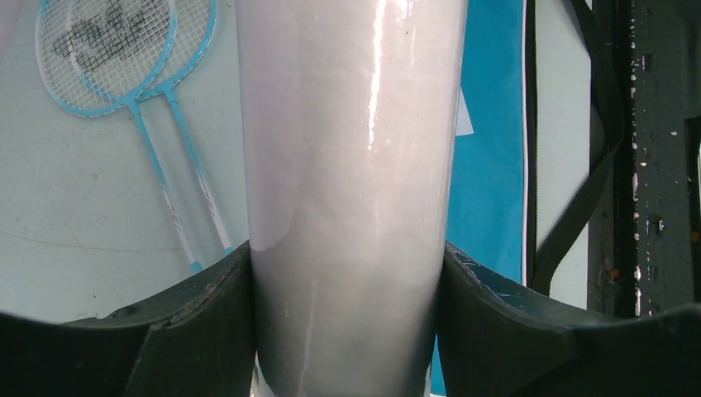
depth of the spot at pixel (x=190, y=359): 7 cm.
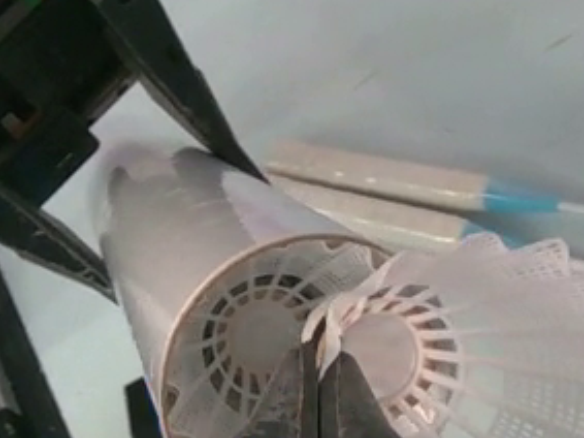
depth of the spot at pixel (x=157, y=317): 20 cm.
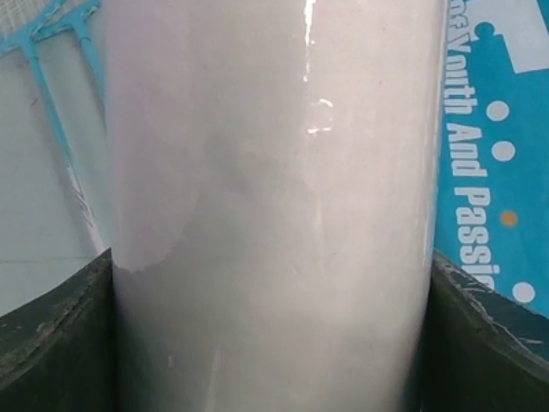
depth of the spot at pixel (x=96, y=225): 39 cm.
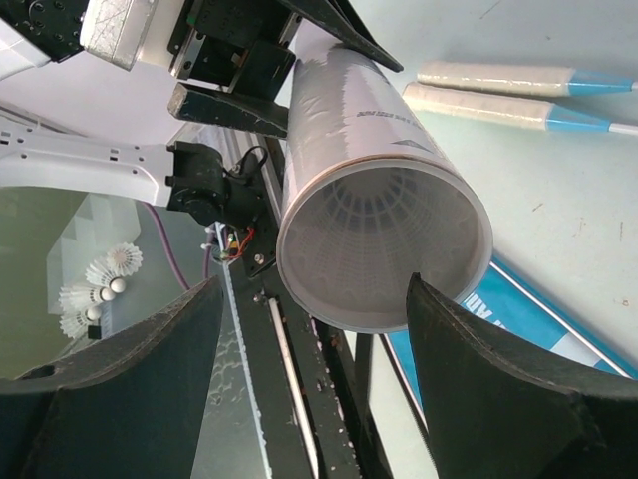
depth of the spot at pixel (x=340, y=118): 16 cm.
